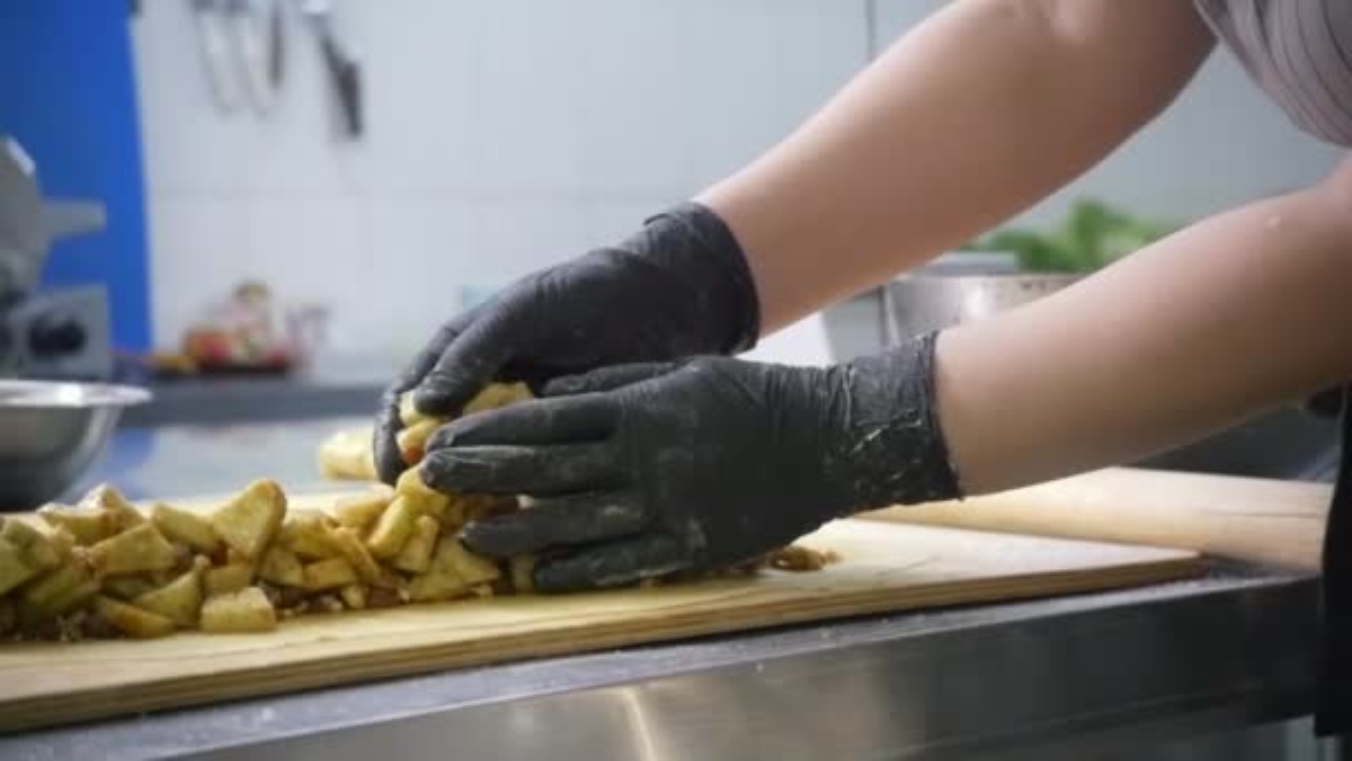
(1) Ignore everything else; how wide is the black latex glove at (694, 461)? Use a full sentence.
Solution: Measured across, the black latex glove at (694, 461) comes to 9.3 cm.
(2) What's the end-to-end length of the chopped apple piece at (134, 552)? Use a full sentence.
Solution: Measured end to end, the chopped apple piece at (134, 552) is approximately 3.6 cm.
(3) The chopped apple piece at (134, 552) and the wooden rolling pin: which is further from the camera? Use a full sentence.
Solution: In this photo, of the chopped apple piece at (134, 552) and the wooden rolling pin, the more distant one is the wooden rolling pin.
